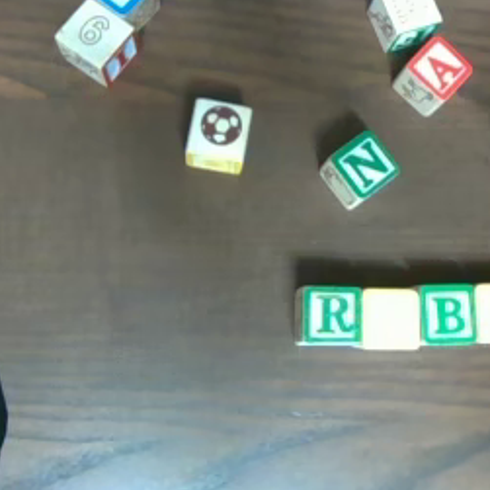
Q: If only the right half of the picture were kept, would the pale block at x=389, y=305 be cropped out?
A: No.
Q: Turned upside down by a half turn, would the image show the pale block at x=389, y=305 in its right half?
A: No.
